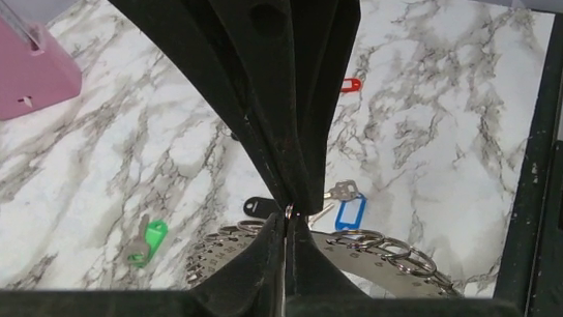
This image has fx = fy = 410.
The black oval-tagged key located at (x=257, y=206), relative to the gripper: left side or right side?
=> left
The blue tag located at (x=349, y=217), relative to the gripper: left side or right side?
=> right
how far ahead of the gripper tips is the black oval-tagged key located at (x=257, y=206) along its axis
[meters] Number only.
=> 0.148
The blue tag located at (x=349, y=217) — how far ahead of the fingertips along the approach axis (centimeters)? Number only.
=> 13.3
